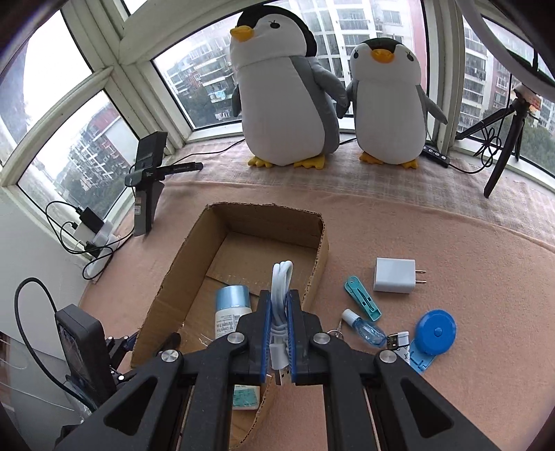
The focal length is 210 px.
**Question:** From the viewpoint of this shot, is point <310, 64> under 60 cm away? Answer in JSON.
**Answer:** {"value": true}

**Question:** From the viewpoint of this shot, is point <390, 312> under 31 cm away? Answer in JSON.
**Answer:** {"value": true}

**Question:** From the viewpoint of this shot, is point <113, 334> under 17 cm away? Answer in JSON.
**Answer:** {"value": false}

**Question:** From the viewpoint of this shot, is point <351, 158> under 20 cm away? Answer in JSON.
**Answer:** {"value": false}

**Question:** From the viewpoint of this shot, is point <298, 275> under 60 cm away? Answer in JSON.
**Answer:** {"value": true}

**Question:** From the viewpoint of this shot, is point <377, 200> under 60 cm away? Answer in JSON.
**Answer:** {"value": true}

**Question:** how far away is point <281, 233> from the camera in this shot
In cm, please. Answer in JSON.
**Answer:** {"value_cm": 26.3}

**Question:** Can you measure point <390, 312> to point <351, 158>? In cm, please. Answer in JSON.
**Answer:** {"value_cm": 26.1}

